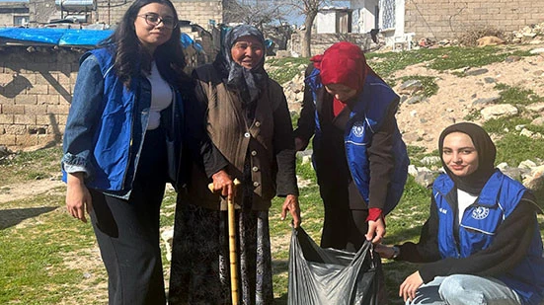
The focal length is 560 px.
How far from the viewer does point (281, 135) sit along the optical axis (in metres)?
2.89

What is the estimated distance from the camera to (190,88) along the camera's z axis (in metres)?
2.76

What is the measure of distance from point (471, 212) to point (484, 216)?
67 mm

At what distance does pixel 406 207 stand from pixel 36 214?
14.4 ft

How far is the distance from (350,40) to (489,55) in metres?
11.7

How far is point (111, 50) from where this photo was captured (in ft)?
8.12

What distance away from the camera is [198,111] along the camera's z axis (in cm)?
276

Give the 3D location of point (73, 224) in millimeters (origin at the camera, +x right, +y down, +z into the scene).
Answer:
(-2204, 801, 6289)

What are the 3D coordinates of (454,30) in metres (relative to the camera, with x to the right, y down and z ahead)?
(6.19, -4.15, 18.81)

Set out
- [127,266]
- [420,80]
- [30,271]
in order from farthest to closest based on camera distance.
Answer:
[420,80] → [30,271] → [127,266]

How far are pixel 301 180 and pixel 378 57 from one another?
842 centimetres

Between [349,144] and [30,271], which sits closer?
[349,144]

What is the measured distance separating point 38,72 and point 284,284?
963 centimetres

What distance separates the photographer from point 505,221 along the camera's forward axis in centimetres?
250

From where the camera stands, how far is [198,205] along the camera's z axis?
2847 mm

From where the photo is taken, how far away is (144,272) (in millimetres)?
2555

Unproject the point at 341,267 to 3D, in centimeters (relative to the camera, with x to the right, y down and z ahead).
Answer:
(31, 53, 254)

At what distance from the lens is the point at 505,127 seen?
28.0 ft

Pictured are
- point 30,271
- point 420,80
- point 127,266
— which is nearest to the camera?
point 127,266

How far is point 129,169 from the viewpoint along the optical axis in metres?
2.45

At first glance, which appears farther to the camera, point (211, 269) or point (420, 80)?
point (420, 80)

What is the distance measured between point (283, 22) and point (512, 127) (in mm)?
23209
